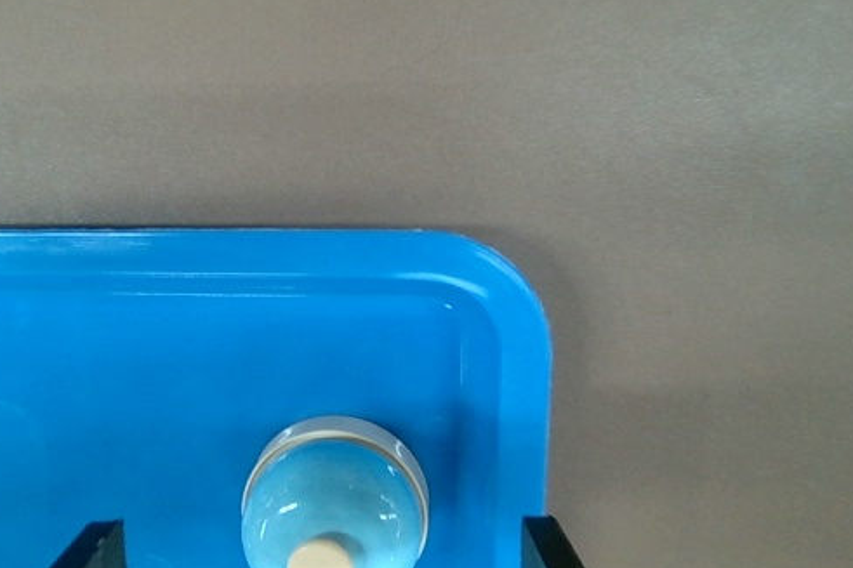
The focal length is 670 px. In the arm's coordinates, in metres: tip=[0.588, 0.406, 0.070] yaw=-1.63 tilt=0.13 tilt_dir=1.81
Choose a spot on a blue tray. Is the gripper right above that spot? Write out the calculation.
Blue tray: pixel (68, 388)
Going straight down, the gripper lands at: (351, 450)
Offset right in the picture ≈ -0.106 m
Offset up in the picture ≈ 0.012 m
Picture right, in the arm's axes = (cos(yaw), sin(yaw)) = (cos(-1.63), sin(-1.63)) = (-0.059, -0.998)
Picture up, in the arm's axes = (-sin(yaw), cos(yaw)) = (0.998, -0.059)
Move = offset right × picture right + offset up × picture up = -0.106 × (-0.059, -0.998) + 0.012 × (0.998, -0.059) = (0.018, 0.105) m
Target = tip + move = (0.588, 0.406) + (0.018, 0.105) = (0.606, 0.511) m
Distance to move = √(0.018² + 0.105²) = 0.107 m
Lined up (within 0.02 m)? 0.107 ≥ 0.02, so no
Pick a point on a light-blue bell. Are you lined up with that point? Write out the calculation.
Light-blue bell: pixel (334, 518)
Going straight down, the gripper lands at: (351, 450)
Offset right in the picture ≈ -0.003 m
Offset up in the picture ≈ -0.015 m
Picture right, in the arm's axes = (cos(yaw), sin(yaw)) = (cos(-1.63), sin(-1.63)) = (-0.059, -0.998)
Picture up, in the arm's axes = (-sin(yaw), cos(yaw)) = (0.998, -0.059)
Move = offset right × picture right + offset up × picture up = -0.003 × (-0.059, -0.998) + (-0.015) × (0.998, -0.059) = (-0.015, 0.004) m
Target = tip + move = (0.588, 0.406) + (-0.015, 0.004) = (0.573, 0.410) m
Distance to move = √((-0.015)² + 0.004²) = 0.016 m
Lined up (within 0.02 m)? 0.016 < 0.02, so yes
